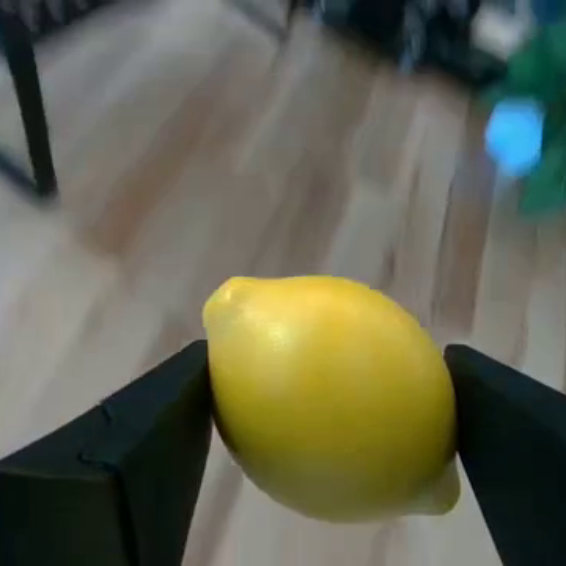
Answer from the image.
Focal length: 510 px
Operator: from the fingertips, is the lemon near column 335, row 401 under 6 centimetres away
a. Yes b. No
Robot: a
